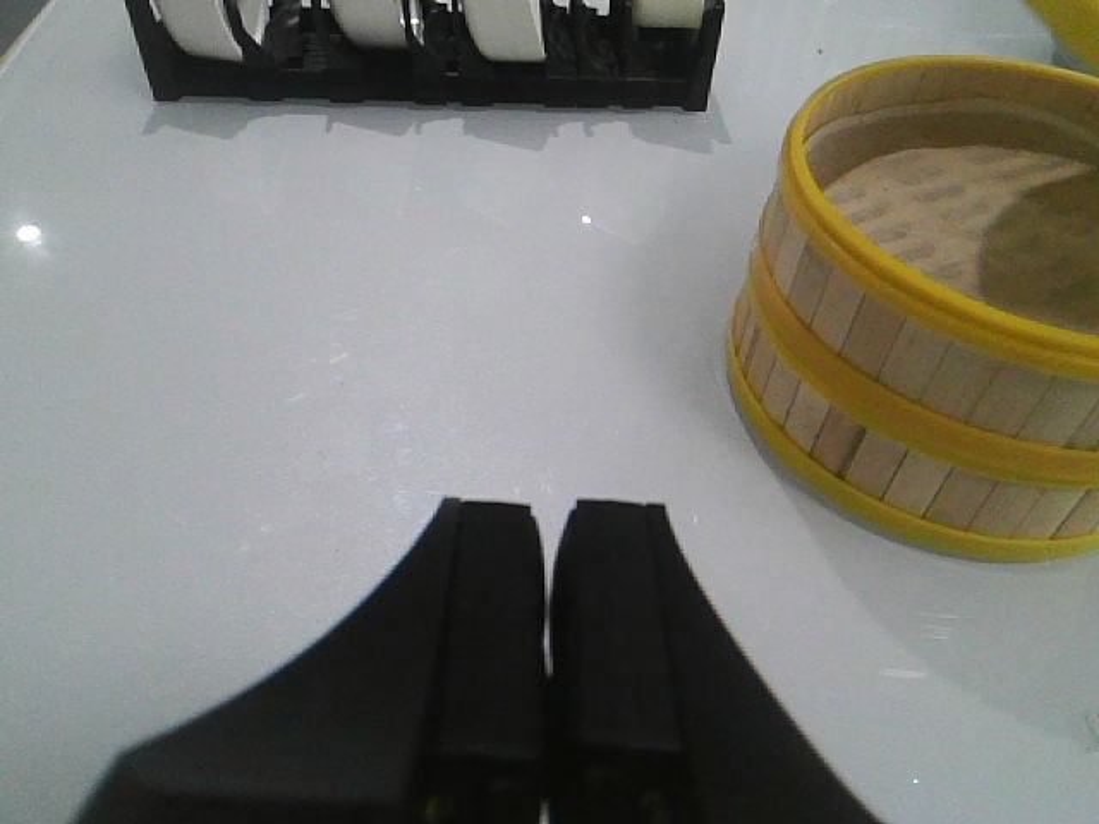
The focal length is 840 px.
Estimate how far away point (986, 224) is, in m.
0.39
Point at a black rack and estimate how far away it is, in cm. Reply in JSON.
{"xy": [605, 60], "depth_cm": 63.2}
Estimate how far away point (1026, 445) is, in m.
0.32
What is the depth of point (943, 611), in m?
0.36
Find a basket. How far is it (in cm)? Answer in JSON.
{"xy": [914, 333], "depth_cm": 31.4}
